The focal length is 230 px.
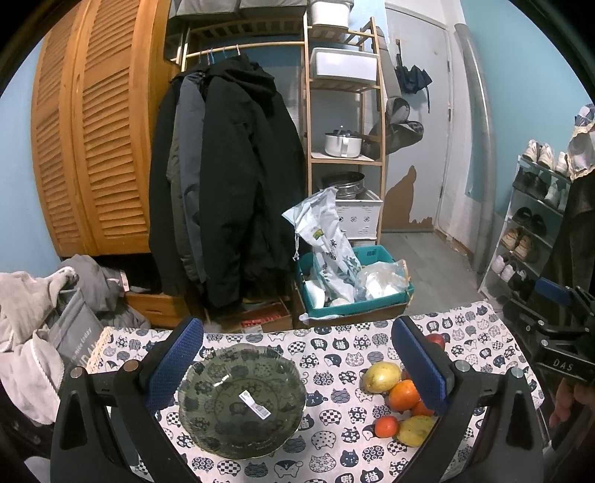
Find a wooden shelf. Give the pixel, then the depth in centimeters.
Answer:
(347, 161), 77.7 centimeters

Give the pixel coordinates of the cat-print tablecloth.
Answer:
[335,461]

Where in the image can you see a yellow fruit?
[381, 377]

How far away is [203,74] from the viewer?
48.3 cm

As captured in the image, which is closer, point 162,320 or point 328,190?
point 328,190

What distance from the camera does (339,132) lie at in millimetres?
773

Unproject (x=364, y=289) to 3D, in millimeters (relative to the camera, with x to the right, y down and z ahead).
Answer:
(213, 120, 677)

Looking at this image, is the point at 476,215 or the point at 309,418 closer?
the point at 309,418

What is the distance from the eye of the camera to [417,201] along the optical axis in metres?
1.696

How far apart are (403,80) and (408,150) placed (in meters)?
0.554

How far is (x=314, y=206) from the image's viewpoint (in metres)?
0.654

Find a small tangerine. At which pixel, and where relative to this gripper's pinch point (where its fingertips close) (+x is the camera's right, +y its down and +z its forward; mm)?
(386,425), offset (154, 264, 151)

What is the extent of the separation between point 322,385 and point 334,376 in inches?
1.23

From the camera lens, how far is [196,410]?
0.341 metres

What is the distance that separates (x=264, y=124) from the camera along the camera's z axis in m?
0.587

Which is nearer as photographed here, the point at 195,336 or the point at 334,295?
the point at 195,336

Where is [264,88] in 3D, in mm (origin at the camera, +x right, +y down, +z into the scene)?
(-100, -511, 583)

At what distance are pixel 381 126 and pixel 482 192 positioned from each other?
1.224m

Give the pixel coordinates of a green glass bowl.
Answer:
(242, 401)

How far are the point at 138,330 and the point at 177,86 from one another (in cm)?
70.2

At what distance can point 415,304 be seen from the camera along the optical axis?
1097mm

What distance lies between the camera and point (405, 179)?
1594 mm
